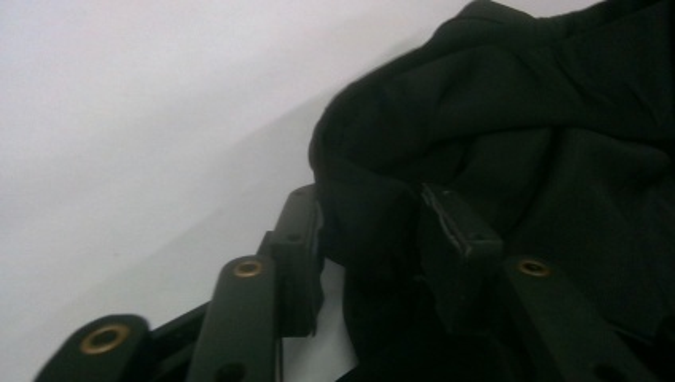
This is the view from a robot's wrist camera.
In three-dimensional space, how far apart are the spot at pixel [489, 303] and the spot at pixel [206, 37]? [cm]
17.3
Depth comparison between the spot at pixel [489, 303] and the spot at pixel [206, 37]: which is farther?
spot at pixel [206, 37]
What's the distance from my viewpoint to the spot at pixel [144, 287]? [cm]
10.9
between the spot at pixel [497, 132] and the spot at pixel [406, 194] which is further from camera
spot at pixel [497, 132]
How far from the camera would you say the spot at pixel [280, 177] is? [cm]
14.1
